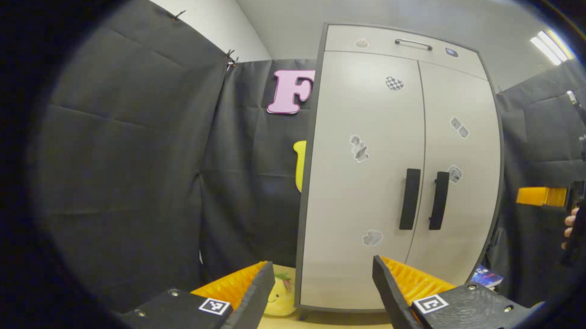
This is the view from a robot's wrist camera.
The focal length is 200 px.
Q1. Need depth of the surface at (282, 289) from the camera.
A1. Depth: 52.3 centimetres.

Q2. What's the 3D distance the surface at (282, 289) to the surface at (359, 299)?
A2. Looks like 26.4 centimetres.

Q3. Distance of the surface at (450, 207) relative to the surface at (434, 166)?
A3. Best guess: 13.0 centimetres.

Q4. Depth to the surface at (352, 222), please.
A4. Looks like 40.9 centimetres.

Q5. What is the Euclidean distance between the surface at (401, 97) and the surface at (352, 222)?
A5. I'd say 37.2 centimetres.

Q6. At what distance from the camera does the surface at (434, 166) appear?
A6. Approximately 36.6 centimetres.

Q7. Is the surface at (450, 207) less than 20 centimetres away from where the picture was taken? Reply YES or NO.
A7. NO

